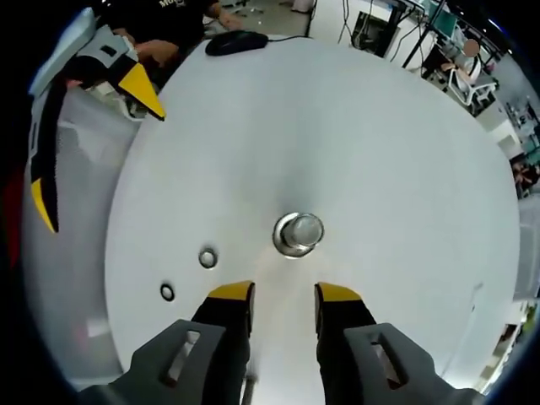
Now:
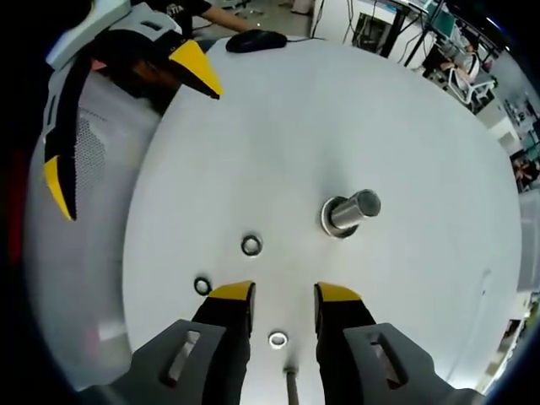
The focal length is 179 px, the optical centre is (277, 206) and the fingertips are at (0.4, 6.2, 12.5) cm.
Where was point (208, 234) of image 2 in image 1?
[172, 244]
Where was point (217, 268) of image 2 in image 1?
[179, 277]
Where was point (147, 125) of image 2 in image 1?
[125, 135]
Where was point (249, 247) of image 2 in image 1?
[205, 260]
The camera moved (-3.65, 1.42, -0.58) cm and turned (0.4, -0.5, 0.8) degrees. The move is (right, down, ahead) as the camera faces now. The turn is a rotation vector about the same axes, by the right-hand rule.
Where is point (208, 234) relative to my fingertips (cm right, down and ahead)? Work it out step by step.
In image 1: (172, 244)
Lens distortion: too large to triangulate
Depth ≈ 15.7 cm
Right of the camera ≈ -6.3 cm
Down from the camera ≈ 2.6 cm
Offset = (right, down, depth) - fingertips = (-6.3, 2.6, 15.7) - (0.4, 6.2, 12.5) = (-6.7, -3.6, 3.2) cm
Between the fingers? no
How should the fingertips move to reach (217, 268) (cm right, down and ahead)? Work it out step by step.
In image 1: (179, 277)
Lens distortion: too large to triangulate
Depth ≈ 14.9 cm
Right of the camera ≈ -5.4 cm
Down from the camera ≈ 5.7 cm
Offset = (right, down, depth) - fingertips = (-5.4, 5.7, 14.9) - (0.4, 6.2, 12.5) = (-5.8, -0.5, 2.4) cm
Between the fingers? no
